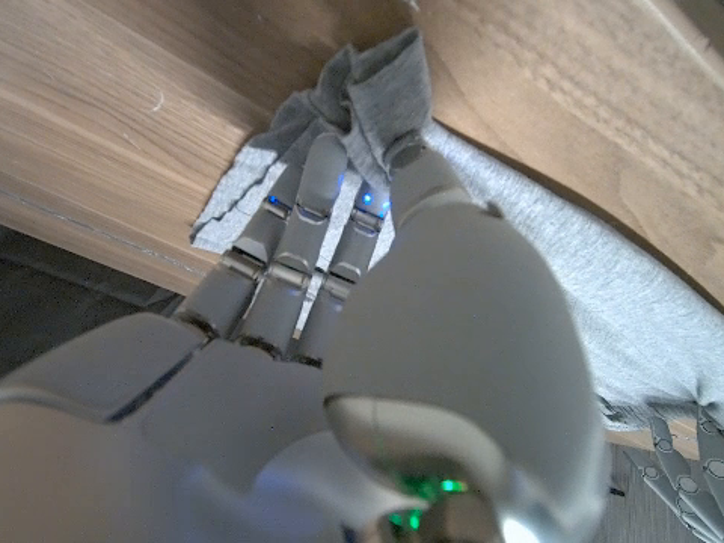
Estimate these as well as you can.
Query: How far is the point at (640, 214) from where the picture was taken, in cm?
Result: approximately 15.1 cm
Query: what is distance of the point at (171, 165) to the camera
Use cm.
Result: approximately 21.8 cm
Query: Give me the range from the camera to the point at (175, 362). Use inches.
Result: approximately 2.5 in
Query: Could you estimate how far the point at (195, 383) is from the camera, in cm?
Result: approximately 6.1 cm
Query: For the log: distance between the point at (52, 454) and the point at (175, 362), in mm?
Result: approximately 22 mm
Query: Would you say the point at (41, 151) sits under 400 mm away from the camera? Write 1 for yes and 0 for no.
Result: 1
